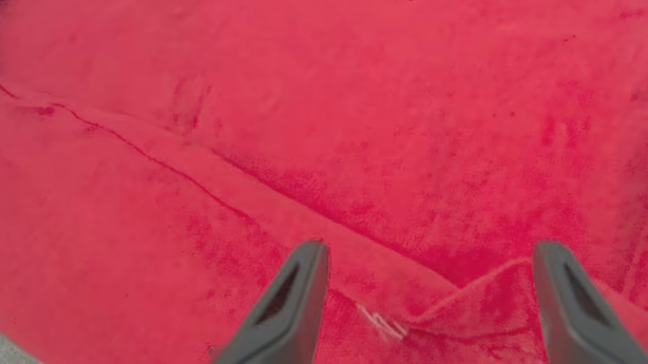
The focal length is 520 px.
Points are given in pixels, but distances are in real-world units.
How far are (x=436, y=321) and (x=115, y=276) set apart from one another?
10.4cm

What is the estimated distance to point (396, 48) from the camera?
0.203 metres

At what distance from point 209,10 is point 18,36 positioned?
0.087 metres

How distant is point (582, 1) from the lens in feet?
0.648

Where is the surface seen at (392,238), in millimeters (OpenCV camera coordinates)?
(21, 17, 159)

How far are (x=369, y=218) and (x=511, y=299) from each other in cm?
5.3

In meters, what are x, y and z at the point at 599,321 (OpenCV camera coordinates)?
(0.044, 0.022, 0.075)

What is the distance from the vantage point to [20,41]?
0.835 feet

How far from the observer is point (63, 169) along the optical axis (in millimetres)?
201

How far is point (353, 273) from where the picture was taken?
147 mm

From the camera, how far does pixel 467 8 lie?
0.208 metres

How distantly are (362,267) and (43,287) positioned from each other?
0.348 ft

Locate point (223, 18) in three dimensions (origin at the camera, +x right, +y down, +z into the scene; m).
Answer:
(-0.041, -0.068, 0.234)

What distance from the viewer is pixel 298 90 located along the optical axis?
0.664ft

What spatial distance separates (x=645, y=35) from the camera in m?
0.166

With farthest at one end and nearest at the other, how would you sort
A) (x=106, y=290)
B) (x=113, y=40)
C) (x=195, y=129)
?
1. (x=113, y=40)
2. (x=195, y=129)
3. (x=106, y=290)

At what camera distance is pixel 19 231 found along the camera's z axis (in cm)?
19.7

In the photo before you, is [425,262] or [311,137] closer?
[425,262]

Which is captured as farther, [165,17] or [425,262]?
[165,17]

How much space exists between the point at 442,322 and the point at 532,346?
0.085ft

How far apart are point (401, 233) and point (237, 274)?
5.1cm

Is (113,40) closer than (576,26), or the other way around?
(576,26)

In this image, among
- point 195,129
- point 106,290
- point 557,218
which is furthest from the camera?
point 195,129
